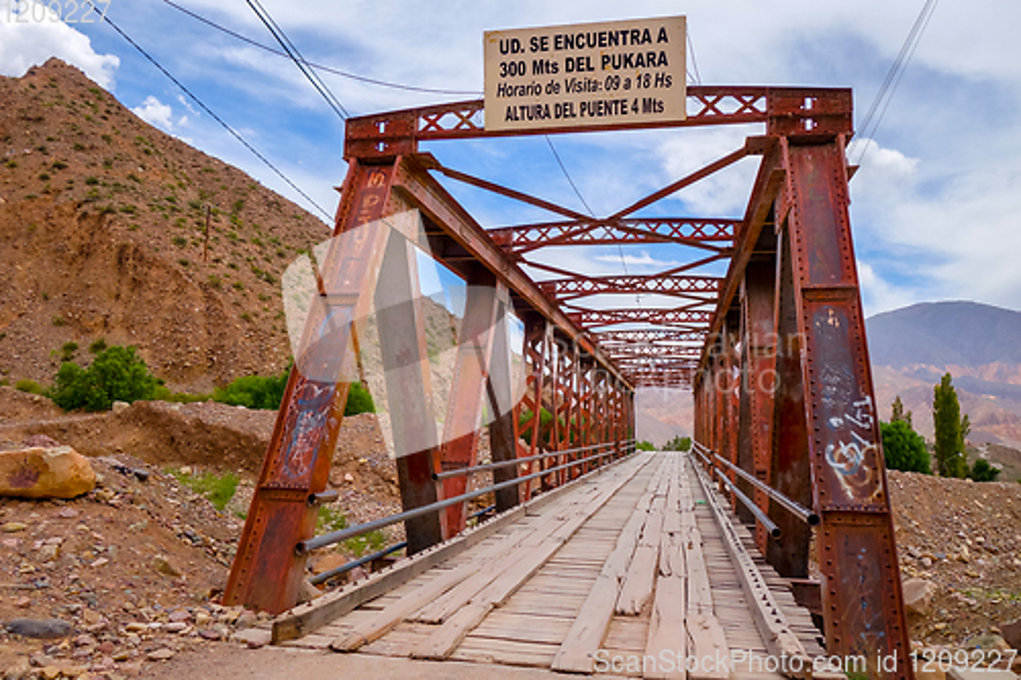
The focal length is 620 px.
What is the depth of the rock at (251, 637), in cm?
368.2
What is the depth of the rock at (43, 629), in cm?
376.8
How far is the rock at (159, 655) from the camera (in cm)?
337.9
